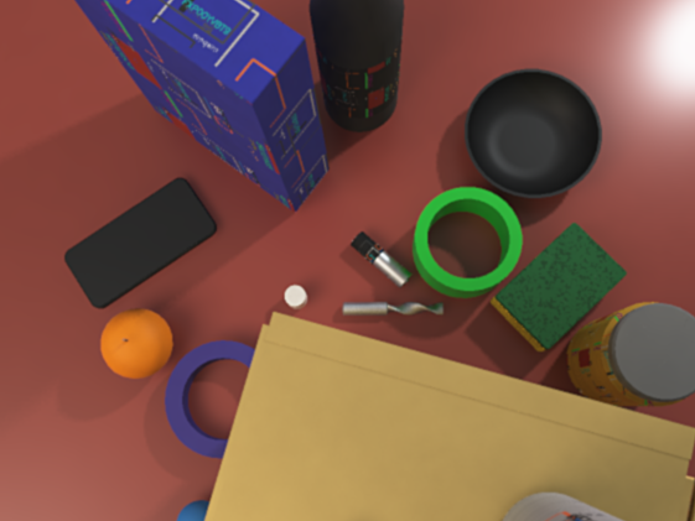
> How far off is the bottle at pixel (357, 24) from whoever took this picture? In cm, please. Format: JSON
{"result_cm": 59.4}
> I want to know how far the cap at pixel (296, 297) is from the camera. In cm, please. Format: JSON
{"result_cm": 74.4}
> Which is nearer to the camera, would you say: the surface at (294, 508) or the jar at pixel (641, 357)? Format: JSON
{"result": "surface at (294, 508)"}
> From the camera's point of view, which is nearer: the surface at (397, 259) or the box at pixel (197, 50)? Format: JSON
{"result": "box at pixel (197, 50)"}
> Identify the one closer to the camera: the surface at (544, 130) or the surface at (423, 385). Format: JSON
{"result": "surface at (423, 385)"}
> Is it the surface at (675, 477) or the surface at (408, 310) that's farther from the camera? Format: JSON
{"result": "surface at (408, 310)"}
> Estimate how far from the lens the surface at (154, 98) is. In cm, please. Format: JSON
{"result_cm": 74.3}
